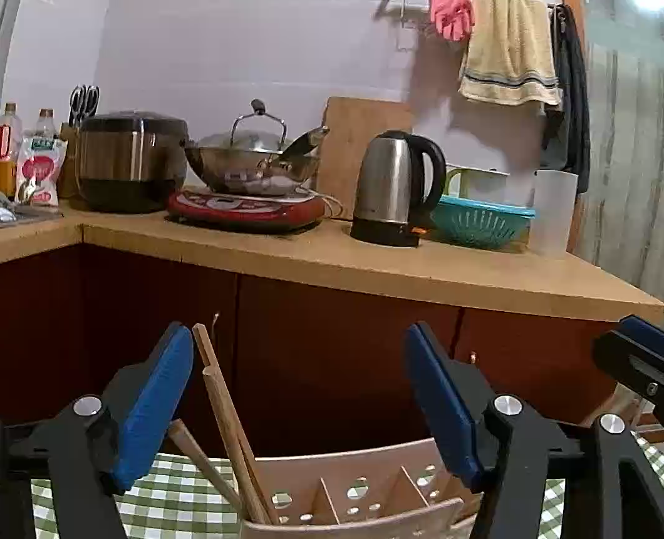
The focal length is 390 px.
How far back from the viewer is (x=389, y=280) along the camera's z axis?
57.3 centimetres

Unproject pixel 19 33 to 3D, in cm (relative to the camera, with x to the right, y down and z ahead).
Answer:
(-99.0, -73.1, 74.7)

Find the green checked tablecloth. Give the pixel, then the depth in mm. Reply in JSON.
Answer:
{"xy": [175, 523], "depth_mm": 289}

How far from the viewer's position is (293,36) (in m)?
1.038

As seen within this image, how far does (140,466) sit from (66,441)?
19 millimetres

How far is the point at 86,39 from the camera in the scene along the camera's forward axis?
1057 millimetres

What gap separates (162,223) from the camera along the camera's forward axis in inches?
28.77

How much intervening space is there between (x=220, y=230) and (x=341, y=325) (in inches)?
12.22

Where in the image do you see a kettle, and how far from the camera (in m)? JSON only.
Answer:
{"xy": [394, 188], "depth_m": 0.755}

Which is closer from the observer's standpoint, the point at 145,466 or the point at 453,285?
the point at 145,466

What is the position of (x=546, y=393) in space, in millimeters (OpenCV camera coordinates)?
(386, 229, 593)

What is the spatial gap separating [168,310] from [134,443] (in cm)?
64.6

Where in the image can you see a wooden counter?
[425,266]

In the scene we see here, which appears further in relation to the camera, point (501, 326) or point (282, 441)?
point (282, 441)

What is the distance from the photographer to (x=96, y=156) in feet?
2.377

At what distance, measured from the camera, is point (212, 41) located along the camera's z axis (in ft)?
3.525

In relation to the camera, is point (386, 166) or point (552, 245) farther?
point (552, 245)

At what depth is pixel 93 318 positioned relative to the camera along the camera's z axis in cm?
70.7

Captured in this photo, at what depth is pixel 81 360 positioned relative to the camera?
70.1 cm

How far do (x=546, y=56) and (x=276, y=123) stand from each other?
805mm
